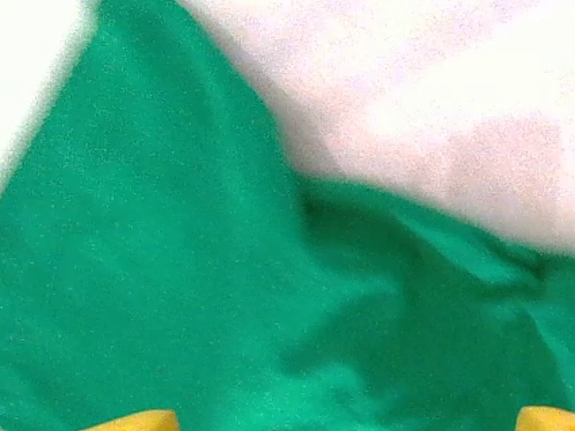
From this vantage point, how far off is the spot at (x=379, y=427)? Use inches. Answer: About 6.2 in.
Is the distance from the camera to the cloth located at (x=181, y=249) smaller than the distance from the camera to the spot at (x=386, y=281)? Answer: No
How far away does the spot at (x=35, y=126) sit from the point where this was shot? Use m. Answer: Close to 0.202 m.
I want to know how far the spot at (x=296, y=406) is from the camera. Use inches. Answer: About 6.6 in from the camera.
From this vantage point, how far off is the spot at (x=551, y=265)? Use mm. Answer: 140 mm.
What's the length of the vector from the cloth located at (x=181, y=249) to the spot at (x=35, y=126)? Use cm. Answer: That's roughly 7.3 cm.
